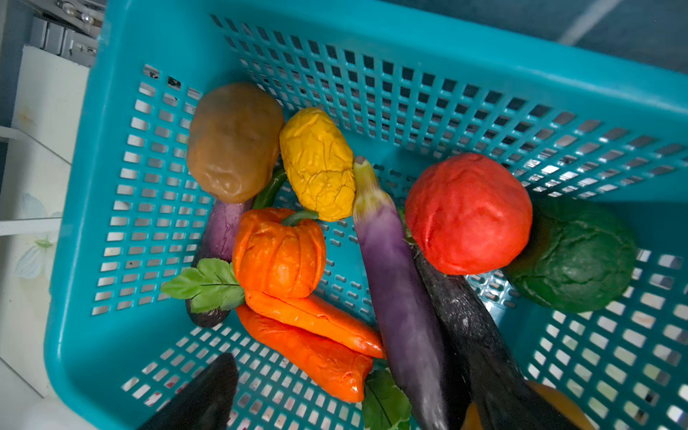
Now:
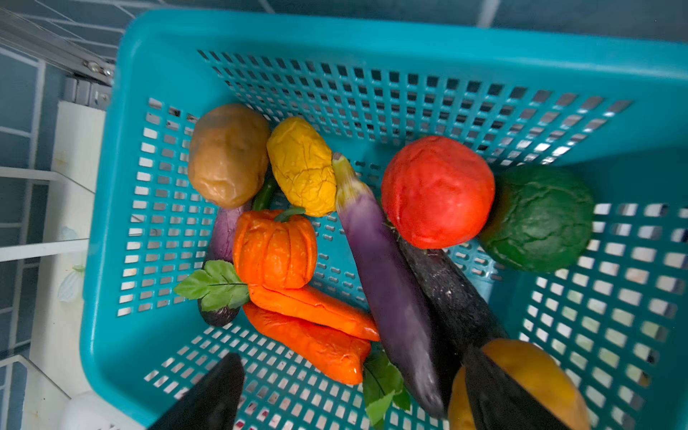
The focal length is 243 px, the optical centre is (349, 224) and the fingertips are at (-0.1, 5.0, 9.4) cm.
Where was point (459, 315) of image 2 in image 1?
[475, 345]
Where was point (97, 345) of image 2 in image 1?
[65, 348]
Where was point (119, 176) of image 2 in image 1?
[102, 155]
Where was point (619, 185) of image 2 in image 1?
[661, 233]
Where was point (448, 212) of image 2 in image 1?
[486, 243]
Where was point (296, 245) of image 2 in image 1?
[307, 254]
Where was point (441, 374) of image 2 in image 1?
[449, 403]
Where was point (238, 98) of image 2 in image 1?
[249, 76]
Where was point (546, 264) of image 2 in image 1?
[578, 306]
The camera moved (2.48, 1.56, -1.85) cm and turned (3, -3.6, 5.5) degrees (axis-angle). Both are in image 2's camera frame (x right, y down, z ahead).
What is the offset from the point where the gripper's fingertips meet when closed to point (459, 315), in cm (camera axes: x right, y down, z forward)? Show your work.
In image 1: (475, 345)
Lens distortion: small
Without the rotation = (475, 345) rotated by (-3, 3.6, -5.5) degrees = (511, 352)
Disparity in x = 511 - 459 = 52 px
Pixels from centre = 511 - 349 = 162 px
Depth = (focal length * move right - pixels from centre * move ahead) / disparity = (243 * 2.48 - 162 * (-1.85)) / 52 = (602.64 - (-299.7)) / 52 = 902.34 / 52 = 17.4 cm
Right of the camera ~ 7.9 cm
Down from the camera ~ 6.1 cm
Offset = (right, down, depth) - fingertips = (7.9, 6.1, 17.4) - (-0.1, 5.0, 9.4) = (8.0, 1.1, 8.0) cm
If I closed now, would that point be between the fingertips? no
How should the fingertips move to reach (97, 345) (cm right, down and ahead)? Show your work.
In image 1: (65, 348)
Lens distortion: small
Without the rotation = (65, 348) rotated by (-3, 3.6, -5.5) degrees = (104, 381)
Disparity in y = 381 - 345 = 36 px
Pixels from centre = 381 - 224 = 157 px
Depth = (focal length * move down - pixels from centre * move ahead) / disparity = (243 * 1.56 - 157 * (-1.85)) / 36 = (379.08 - (-290.45)) / 36 = 669.53 / 36 = 18.6 cm
Right of the camera ~ -19.5 cm
Down from the camera ~ 8.7 cm
Offset = (right, down, depth) - fingertips = (-19.5, 8.7, 18.6) - (-0.1, 5.0, 9.4) = (-19.4, 3.7, 9.2) cm
If I closed now, would that point be between the fingertips? no
